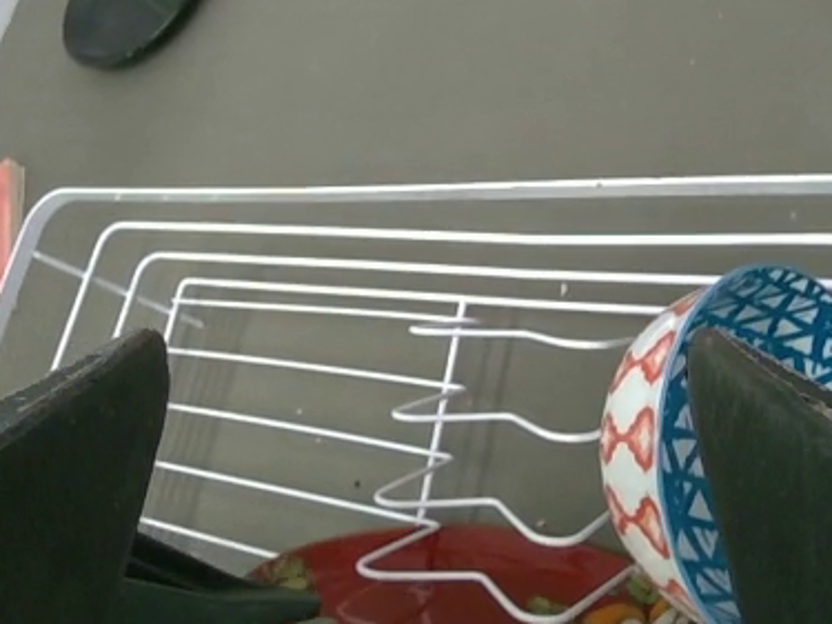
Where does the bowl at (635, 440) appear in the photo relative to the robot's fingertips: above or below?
In the photo, the bowl at (635, 440) is below the robot's fingertips.
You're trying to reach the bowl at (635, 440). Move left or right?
Pretty sure it's right.
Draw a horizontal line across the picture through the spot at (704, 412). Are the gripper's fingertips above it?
Yes.
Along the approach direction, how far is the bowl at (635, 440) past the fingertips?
Approx. 29 mm.
